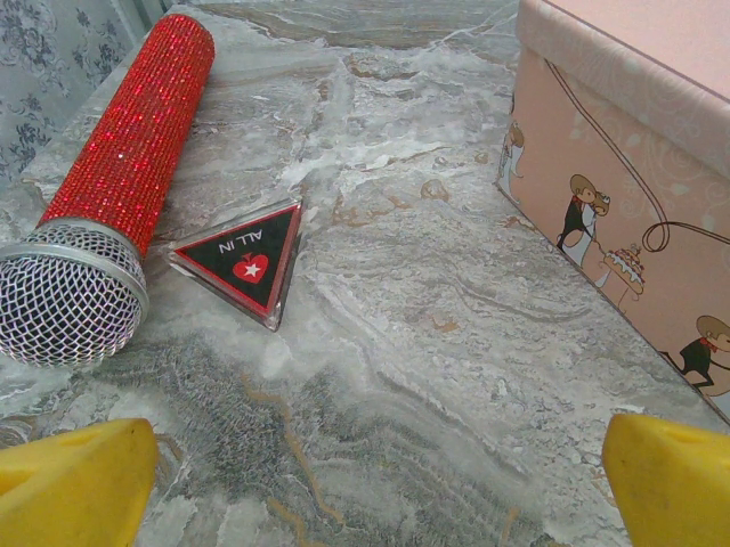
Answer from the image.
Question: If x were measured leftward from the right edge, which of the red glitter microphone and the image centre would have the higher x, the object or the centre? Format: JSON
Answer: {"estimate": "the object"}

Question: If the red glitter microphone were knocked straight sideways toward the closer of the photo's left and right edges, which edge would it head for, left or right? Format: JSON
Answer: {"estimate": "left"}

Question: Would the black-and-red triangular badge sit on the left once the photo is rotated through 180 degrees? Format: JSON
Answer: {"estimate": "no"}

